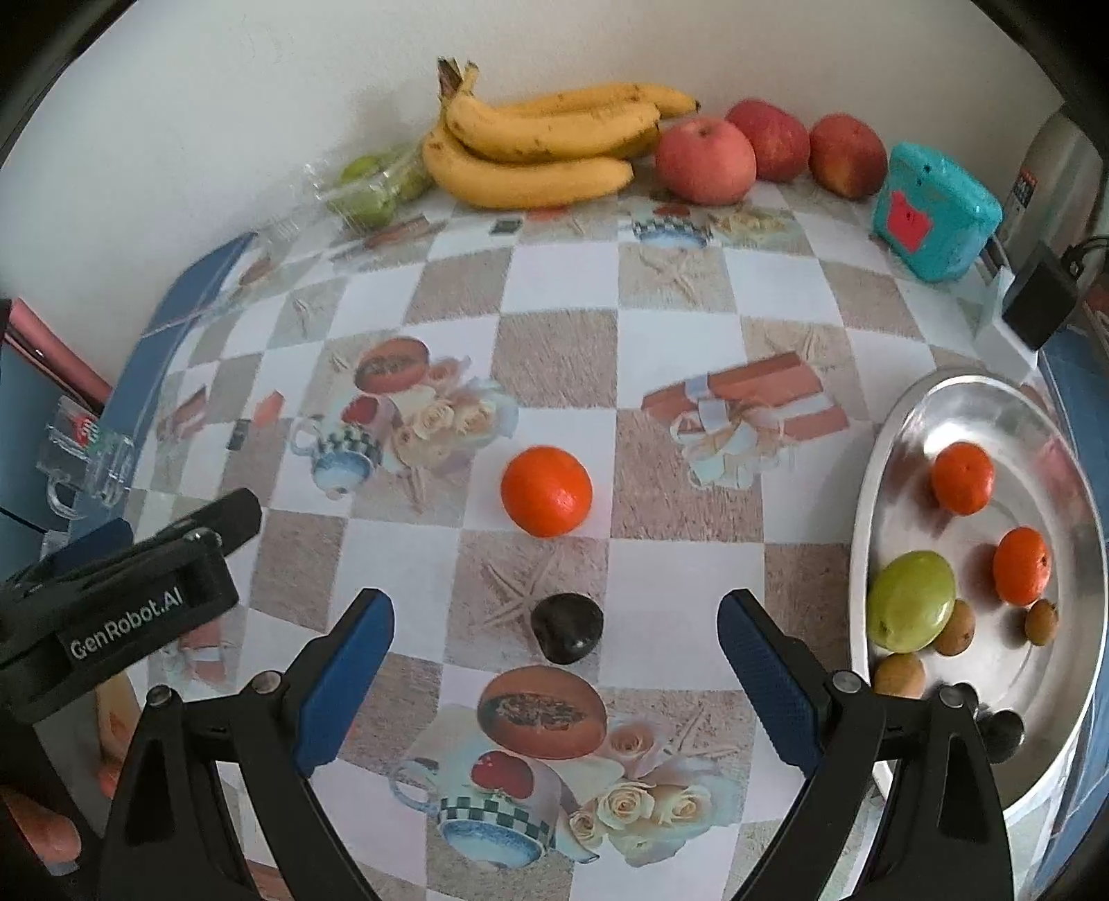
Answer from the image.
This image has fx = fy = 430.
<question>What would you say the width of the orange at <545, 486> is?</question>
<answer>33mm</answer>
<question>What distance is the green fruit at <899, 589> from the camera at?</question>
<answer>115mm</answer>
